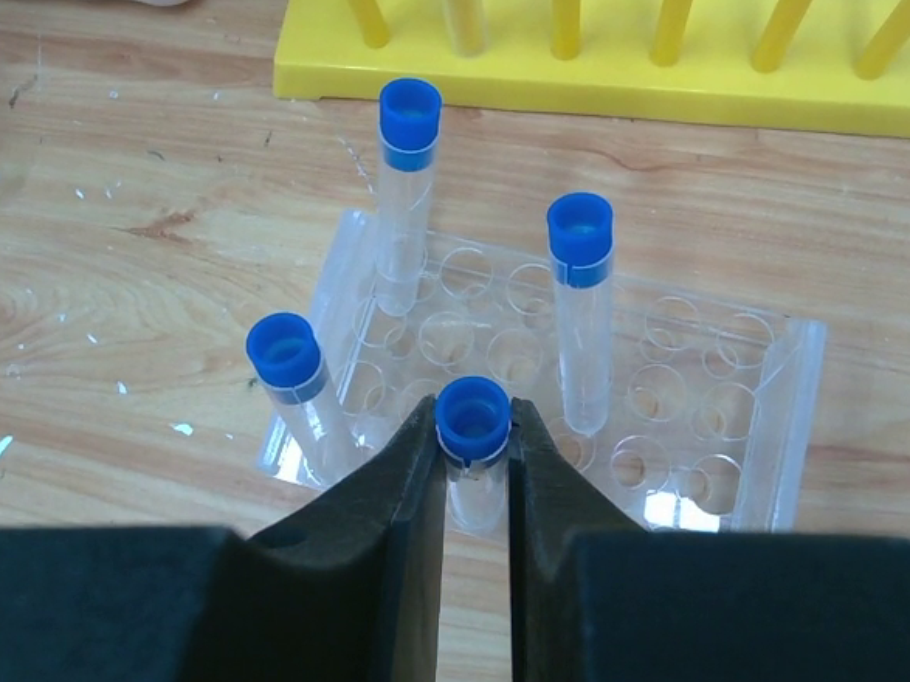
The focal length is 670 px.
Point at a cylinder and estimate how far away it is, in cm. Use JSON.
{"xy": [579, 219], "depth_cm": 13.2}
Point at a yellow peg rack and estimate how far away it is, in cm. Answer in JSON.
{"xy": [785, 75], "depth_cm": 21.0}
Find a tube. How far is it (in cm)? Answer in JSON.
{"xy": [282, 346], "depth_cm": 13.3}
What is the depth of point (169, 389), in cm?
21.4
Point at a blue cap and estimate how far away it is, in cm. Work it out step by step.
Location: (410, 98)
Endpoints: (410, 78), (410, 171)
Apparent span = 171 - 78 = 93 px
Actual span ≈ 2.0 cm
Distance = focal length · actual span / apparent span = 670 · 2.0 / 93 = 14.4 cm
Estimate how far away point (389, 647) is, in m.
0.070
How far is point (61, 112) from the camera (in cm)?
24.4
